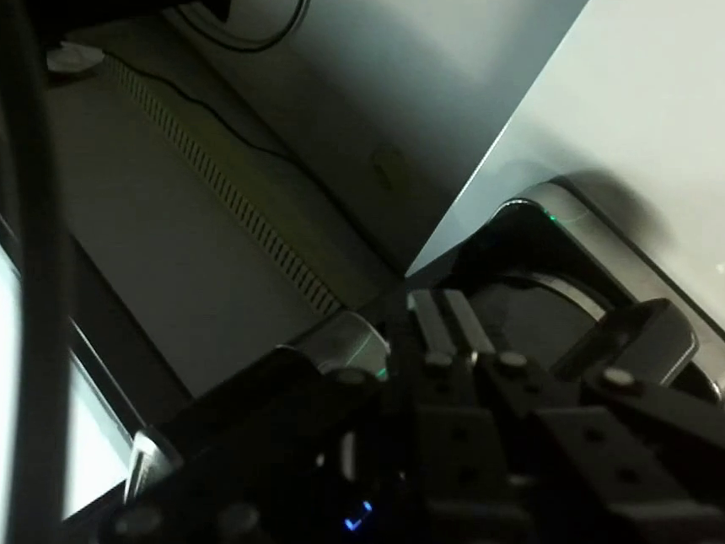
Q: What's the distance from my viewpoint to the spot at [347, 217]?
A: Around 893 millimeters.
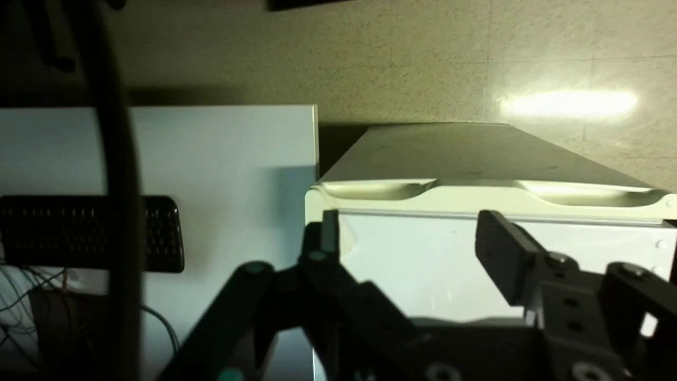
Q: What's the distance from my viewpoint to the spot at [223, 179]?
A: Around 804 millimeters.
